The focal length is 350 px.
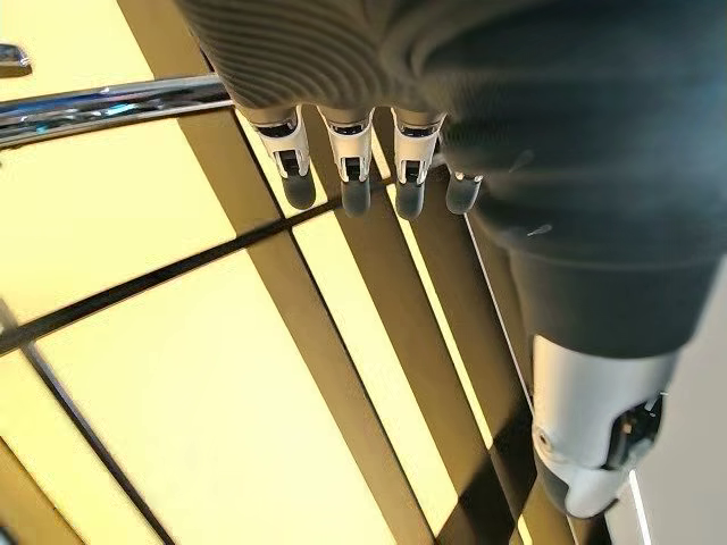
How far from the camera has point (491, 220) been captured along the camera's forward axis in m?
0.065

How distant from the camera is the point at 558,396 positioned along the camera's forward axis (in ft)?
0.273

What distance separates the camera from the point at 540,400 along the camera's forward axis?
9.1 cm

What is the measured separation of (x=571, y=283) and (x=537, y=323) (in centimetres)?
1.4

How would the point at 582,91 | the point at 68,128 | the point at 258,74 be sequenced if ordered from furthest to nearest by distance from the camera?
the point at 68,128 → the point at 258,74 → the point at 582,91

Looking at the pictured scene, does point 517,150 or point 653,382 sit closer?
point 517,150

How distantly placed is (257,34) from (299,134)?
75mm

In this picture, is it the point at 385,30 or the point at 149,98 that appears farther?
the point at 149,98

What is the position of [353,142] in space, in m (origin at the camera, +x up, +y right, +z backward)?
(0.069, -0.008, -0.163)

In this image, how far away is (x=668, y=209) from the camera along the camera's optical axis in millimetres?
51

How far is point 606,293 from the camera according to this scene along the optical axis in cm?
6.1

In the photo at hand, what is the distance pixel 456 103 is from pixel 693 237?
0.134 feet

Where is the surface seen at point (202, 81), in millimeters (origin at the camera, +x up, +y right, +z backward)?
(144, -114, -242)

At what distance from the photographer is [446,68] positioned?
0.052 meters

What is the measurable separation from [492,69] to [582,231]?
2.7 cm

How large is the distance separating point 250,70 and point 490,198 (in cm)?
5.1

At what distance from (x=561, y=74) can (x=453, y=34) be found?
0.049 feet

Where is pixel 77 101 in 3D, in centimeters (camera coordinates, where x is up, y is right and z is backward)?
(10.8, -16.6, -20.0)

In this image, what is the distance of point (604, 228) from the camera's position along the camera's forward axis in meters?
0.055

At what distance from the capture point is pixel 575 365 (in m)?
0.075

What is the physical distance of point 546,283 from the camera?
0.215 ft

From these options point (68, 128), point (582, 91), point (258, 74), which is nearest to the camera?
point (582, 91)

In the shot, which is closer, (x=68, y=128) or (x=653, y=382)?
(x=653, y=382)
